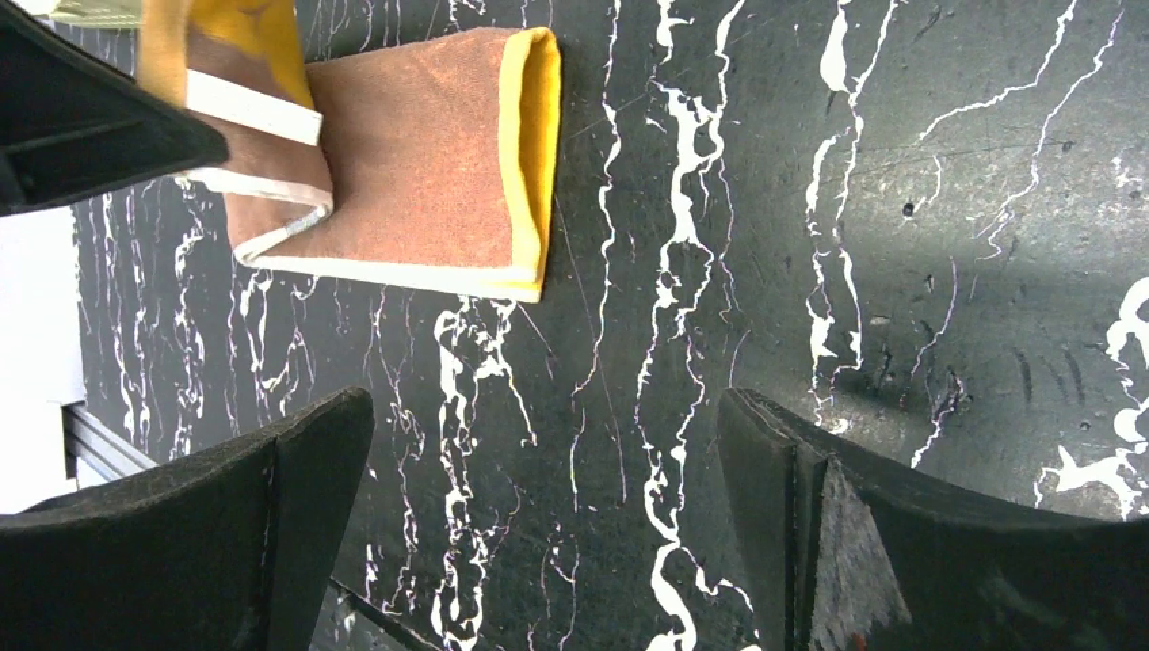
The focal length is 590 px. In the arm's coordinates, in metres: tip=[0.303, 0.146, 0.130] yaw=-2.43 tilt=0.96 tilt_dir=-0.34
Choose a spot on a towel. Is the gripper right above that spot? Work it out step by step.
Towel: pixel (385, 182)
Where the gripper would land: (713, 351)
Error right in the picture ≈ -0.190 m
Error up in the picture ≈ 0.086 m
Picture right, in the arm's axes = (cos(yaw), sin(yaw)) = (cos(-2.43), sin(-2.43)) = (-0.757, -0.653)
Picture up, in the arm's axes = (-sin(yaw), cos(yaw)) = (0.653, -0.757)
Move = error right · picture right + error up · picture up = -0.190 · (-0.757, -0.653) + 0.086 · (0.653, -0.757) = (0.200, 0.059) m
Target = tip + move = (0.303, 0.146) + (0.200, 0.059) = (0.503, 0.205) m
Length of the move = √(0.200² + 0.059²) = 0.209 m
Lined up (within 0.02 m)? 0.209 ≥ 0.02, so no
